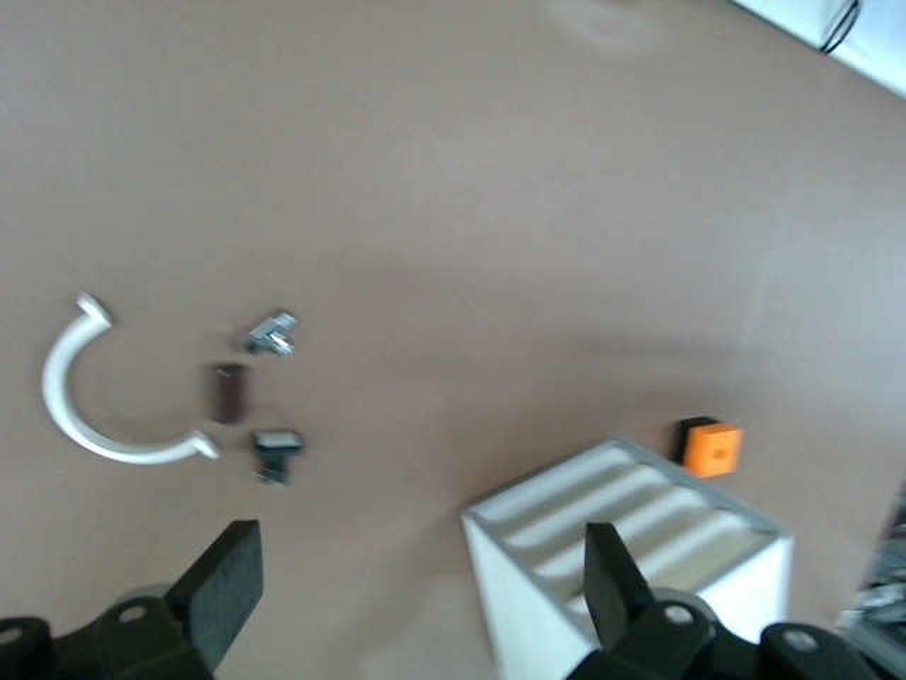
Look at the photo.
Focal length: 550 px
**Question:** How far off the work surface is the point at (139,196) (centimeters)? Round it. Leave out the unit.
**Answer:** 0

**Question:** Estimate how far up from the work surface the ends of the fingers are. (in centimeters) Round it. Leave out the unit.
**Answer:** 48

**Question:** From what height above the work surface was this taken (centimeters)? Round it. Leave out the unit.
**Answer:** 61

